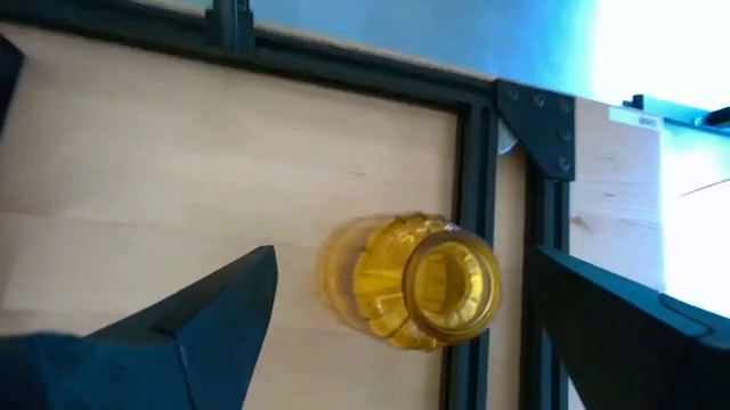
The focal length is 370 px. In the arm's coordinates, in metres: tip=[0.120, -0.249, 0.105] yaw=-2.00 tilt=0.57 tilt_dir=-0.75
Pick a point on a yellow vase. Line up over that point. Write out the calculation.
Yellow vase: pixel (416, 279)
Going straight down, the gripper lands at: (381, 269)
Error right in the image ≈ 0.010 m
Error up in the image ≈ -0.004 m
Image right, in the arm's axes = (cos(yaw), sin(yaw)) = (cos(-2.00), sin(-2.00)) = (-0.416, -0.909)
Image up, in the arm's axes = (-sin(yaw), cos(yaw)) = (0.909, -0.416)
Move = error right * image right + error up * image up = 0.010 * (-0.416, -0.909) + (-0.004) * (0.909, -0.416) = (-0.008, -0.007) m
Goal = tip + move = (0.120, -0.249) + (-0.008, -0.007) = (0.112, -0.256) m
Length of the move = sqrt((-0.008)^2 + (-0.007)^2) = 0.011 m
Lined up before moving (within 0.02 m)? 0.011 < 0.02, so yes
